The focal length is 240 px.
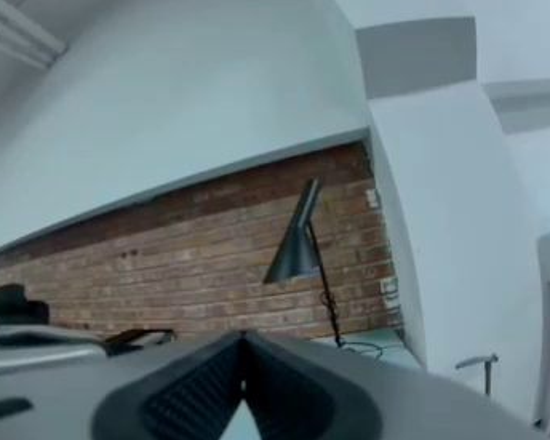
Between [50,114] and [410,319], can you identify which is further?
[50,114]

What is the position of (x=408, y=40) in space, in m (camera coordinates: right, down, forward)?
(0.376, -0.484, 0.527)

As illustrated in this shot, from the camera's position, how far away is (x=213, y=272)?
0.89 meters

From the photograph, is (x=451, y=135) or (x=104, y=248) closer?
(x=451, y=135)

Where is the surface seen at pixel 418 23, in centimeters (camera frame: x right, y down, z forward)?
(39.8, -52.2, 49.1)

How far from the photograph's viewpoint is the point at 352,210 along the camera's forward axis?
0.82 m

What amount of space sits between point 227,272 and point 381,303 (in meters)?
0.56

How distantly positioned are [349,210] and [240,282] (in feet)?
1.54

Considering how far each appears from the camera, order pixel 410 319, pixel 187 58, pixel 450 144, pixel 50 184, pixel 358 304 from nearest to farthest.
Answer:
1. pixel 450 144
2. pixel 410 319
3. pixel 358 304
4. pixel 187 58
5. pixel 50 184

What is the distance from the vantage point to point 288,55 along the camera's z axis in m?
0.77

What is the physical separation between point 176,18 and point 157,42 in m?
0.16

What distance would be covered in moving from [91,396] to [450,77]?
36.67 inches

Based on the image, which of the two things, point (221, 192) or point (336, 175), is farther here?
point (221, 192)

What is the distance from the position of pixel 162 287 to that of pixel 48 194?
2.740 ft

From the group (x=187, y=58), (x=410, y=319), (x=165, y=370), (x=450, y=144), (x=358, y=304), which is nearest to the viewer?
(x=165, y=370)

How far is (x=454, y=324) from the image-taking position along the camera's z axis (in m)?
0.55

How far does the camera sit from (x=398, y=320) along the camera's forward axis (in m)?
0.75

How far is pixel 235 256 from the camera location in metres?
0.88

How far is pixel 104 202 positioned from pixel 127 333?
1.906 feet

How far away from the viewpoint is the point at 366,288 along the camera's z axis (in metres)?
0.79

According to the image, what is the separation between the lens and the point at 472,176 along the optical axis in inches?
22.61

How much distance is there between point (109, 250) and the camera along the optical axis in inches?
39.25

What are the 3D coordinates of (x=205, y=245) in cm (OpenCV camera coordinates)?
(-27.0, 10.1, 90.6)
